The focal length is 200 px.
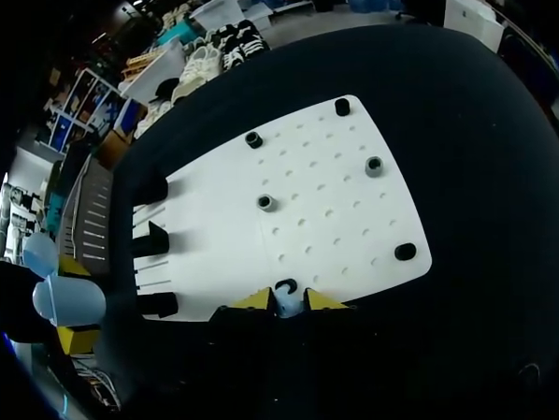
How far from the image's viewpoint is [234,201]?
16.0 centimetres

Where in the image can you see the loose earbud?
(287, 304)

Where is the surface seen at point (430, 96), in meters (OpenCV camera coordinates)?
(0.147, -0.115, 0.128)

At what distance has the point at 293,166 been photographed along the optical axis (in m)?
0.149

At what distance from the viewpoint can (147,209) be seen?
0.208m

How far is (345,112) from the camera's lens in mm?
142

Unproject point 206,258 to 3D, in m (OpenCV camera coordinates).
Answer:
(-0.063, 0.041, 0.157)

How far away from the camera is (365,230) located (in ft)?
0.390

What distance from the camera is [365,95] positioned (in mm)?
152

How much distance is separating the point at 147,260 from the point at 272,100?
0.747 feet

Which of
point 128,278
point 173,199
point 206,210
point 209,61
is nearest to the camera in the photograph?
point 206,210

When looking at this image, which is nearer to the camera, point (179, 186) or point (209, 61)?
point (179, 186)

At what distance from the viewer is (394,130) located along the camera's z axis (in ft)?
0.441

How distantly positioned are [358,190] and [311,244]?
0.161 ft

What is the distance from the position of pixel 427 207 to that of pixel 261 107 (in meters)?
0.183

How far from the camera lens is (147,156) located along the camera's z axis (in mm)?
260

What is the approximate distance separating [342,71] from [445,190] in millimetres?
160

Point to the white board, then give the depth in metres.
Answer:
(322,195), 0.135 metres

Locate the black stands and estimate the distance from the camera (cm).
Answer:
[150,243], 15.5 cm

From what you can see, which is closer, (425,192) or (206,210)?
(425,192)
